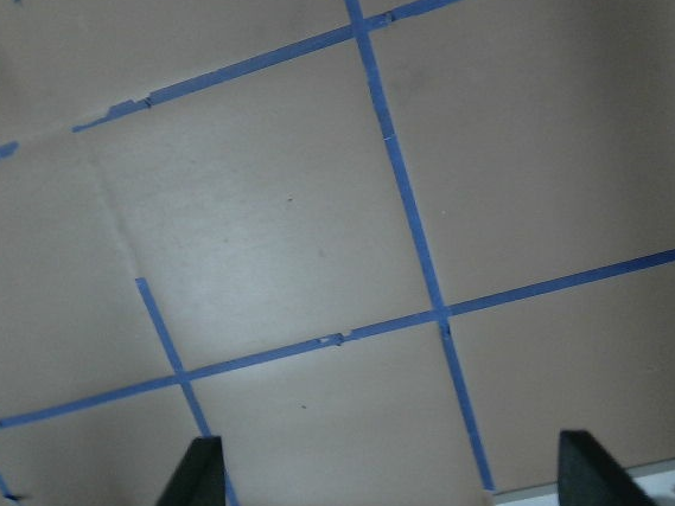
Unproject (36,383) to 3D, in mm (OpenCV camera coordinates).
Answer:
(-291, 126, 538)

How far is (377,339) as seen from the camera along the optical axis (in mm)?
486

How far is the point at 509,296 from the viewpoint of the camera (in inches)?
18.18

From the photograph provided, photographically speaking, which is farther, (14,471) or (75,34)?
(14,471)

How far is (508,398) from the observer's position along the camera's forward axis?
0.49 meters

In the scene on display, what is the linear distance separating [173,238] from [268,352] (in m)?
0.13

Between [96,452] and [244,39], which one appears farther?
[96,452]

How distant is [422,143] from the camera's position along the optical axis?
43.3 cm

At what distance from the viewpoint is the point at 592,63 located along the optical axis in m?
0.40

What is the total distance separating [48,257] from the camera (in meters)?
0.50

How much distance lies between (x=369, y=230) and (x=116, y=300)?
0.24 meters

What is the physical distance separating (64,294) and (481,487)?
16.73 inches

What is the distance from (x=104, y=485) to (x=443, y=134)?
0.48 metres

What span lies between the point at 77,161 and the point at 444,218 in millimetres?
310

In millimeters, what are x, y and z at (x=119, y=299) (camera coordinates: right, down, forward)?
(-196, 42, 501)

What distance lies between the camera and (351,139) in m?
0.44

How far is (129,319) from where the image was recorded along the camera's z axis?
50.6cm

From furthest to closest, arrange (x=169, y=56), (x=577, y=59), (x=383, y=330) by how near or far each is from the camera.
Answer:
1. (x=383, y=330)
2. (x=169, y=56)
3. (x=577, y=59)

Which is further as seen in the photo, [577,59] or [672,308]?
[672,308]

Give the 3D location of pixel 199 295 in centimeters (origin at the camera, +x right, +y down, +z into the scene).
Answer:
(-12.2, 3.8, 49.2)

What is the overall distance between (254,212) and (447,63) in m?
0.19

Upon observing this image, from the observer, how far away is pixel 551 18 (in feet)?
1.30

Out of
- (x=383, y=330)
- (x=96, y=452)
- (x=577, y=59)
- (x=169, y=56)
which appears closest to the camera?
(x=577, y=59)
